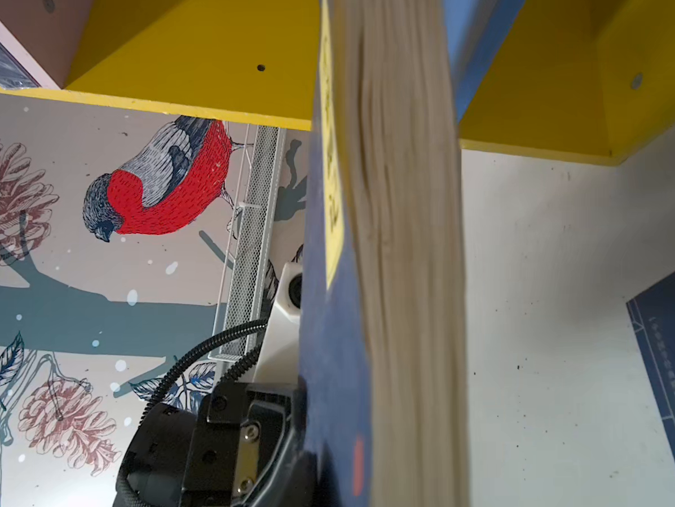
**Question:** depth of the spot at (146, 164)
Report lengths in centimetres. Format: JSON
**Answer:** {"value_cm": 71.5}

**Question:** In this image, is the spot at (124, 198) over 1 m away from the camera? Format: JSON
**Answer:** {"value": false}

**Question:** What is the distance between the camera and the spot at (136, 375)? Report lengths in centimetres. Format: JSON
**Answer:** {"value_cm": 63.5}

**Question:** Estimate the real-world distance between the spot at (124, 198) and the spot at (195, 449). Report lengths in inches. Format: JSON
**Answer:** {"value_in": 24.3}

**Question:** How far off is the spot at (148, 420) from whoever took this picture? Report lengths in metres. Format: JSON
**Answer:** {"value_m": 0.262}

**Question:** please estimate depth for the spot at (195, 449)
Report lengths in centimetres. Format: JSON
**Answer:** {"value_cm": 19.7}

